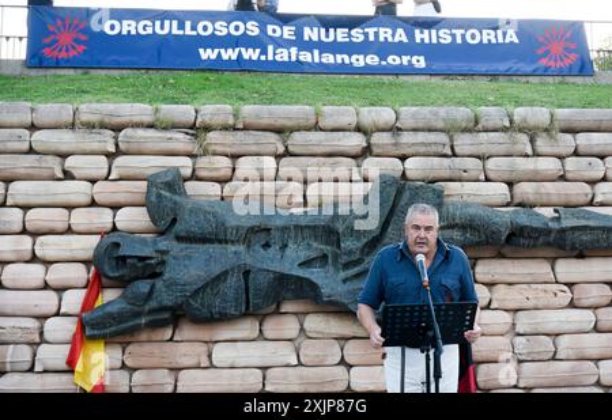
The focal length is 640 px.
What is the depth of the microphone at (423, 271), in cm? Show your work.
Edges: (419, 253), (425, 288)
True span across the view ≈ 18.8 cm
Span in the image = √((425 - 419)² + (288 - 253)²) = 36 px
Distance from the camera = focal length × true span / span in the image = 640 × 18.8 / 36 = 334.2 cm
